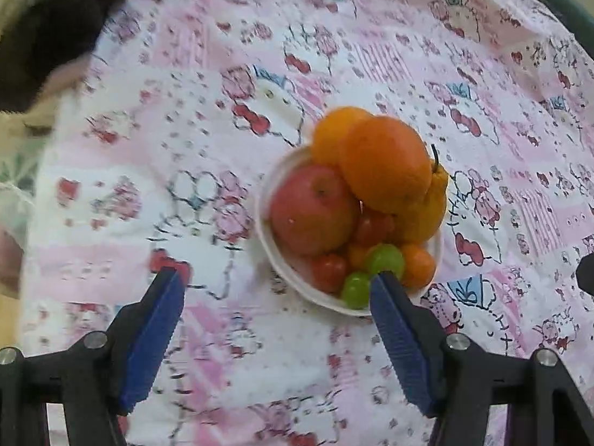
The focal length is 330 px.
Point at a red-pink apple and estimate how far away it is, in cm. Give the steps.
Position in the image: (314, 209)
Endpoints: (289, 175), (336, 248)
Apparent size = √((336 - 289)² + (248 - 175)²) = 87 px
True size ≈ 7.5 cm
Distance from the camera = focal length · true size / apparent size = 330 · 7.5 / 87 = 28.4 cm
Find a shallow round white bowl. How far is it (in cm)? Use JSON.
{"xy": [295, 157], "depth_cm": 35.4}
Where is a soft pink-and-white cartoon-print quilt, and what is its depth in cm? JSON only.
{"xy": [274, 401], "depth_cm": 22.7}
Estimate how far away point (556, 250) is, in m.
0.333
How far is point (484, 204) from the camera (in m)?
0.375
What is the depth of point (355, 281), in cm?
26.1
